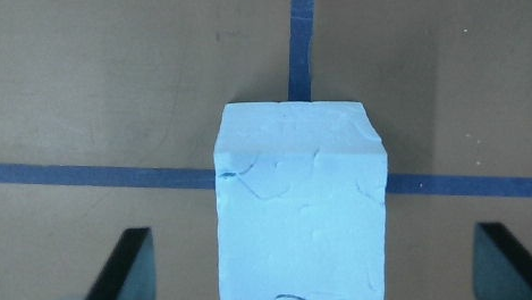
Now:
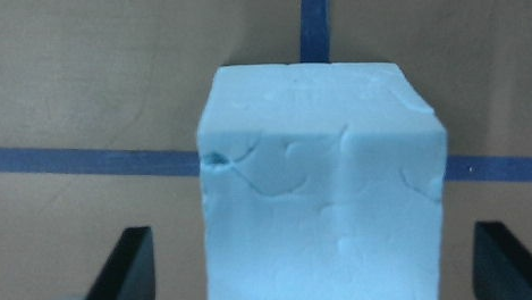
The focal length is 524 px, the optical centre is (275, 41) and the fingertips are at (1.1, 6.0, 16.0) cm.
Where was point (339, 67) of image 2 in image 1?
[318, 105]
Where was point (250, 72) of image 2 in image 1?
[250, 108]
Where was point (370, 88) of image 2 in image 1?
[339, 121]
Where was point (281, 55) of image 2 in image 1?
[274, 95]
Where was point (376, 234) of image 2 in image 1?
[339, 227]
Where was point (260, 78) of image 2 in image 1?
[258, 113]
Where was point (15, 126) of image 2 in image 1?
[66, 148]
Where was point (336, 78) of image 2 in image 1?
[314, 114]
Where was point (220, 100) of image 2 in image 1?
[228, 129]
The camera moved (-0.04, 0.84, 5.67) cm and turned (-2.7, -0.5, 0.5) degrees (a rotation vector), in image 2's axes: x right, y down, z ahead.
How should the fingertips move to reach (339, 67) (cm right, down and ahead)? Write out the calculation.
In image 1: (318, 105)
Lens distortion: small
With the camera's turn undone = (318, 105) rotated by (2.7, 0.5, -0.5) degrees = (323, 80)
Shift in x = 323 − 339 = -16 px
Pixels from centre = 323 − 275 = 48 px
Depth = (focal length × move right − pixels from centre × move ahead) / shift = (524 × (-0.04) − 48 × 5.67) / (-16) = (-20.96 − 272.16) / (-16) = -293.12 / (-16) = 18.3 cm
Right of the camera = (x − centre x) × depth / focal length = (339 − 275) × 18.3 / 524 = 2.2 cm
Down from the camera = (y − centre y) × depth / focal length = (67 − 41) × 18.3 / 524 = 0.9 cm
Offset = (right, down, depth) − fingertips = (2.2, 0.9, 18.3) − (1.1, 6.0, 16.0) = (1.1, -5.1, 2.3) cm
Between the fingers? no
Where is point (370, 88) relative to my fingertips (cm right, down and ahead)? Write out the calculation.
In image 1: (339, 121)
Lens distortion: small
With the camera's turn undone = (339, 121) rotated by (2.7, 0.5, -0.5) degrees = (344, 95)
Shift in x = 344 − 370 = -26 px
Pixels from centre = 344 − 275 = 69 px
Depth = (focal length × move right − pixels from centre × move ahead) / shift = (524 × (-0.04) − 69 × 5.67) / (-26) = (-20.96 − 391.23) / (-26) = -412.19 / (-26) = 15.9 cm
Right of the camera = (x − centre x) × depth / focal length = (370 − 275) × 15.9 / 524 = 2.9 cm
Down from the camera = (y − centre y) × depth / focal length = (88 − 41) × 15.9 / 524 = 1.4 cm
Offset = (right, down, depth) − fingertips = (2.9, 1.4, 15.9) − (1.1, 6.0, 16.0) = (1.8, -4.6, -0.1) cm
Between the fingers? no
